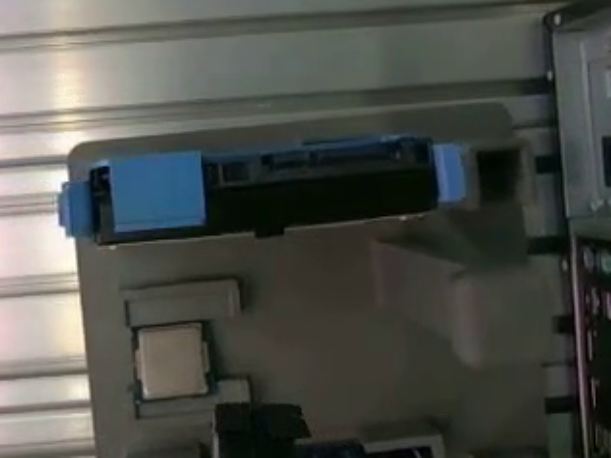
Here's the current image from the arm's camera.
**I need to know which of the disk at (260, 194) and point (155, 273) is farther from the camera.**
It would be point (155, 273).

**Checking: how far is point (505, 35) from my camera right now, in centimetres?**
39.3cm or so.

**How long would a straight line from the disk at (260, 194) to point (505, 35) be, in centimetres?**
I'd say 22.2cm.

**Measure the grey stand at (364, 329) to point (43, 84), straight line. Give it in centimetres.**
19.7cm

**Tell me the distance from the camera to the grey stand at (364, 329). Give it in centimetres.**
It's roughly 38.4cm from the lens.

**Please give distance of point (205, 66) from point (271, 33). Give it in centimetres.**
Best guess: 3.7cm.

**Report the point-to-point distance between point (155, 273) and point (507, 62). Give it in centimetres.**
That's roughly 20.4cm.

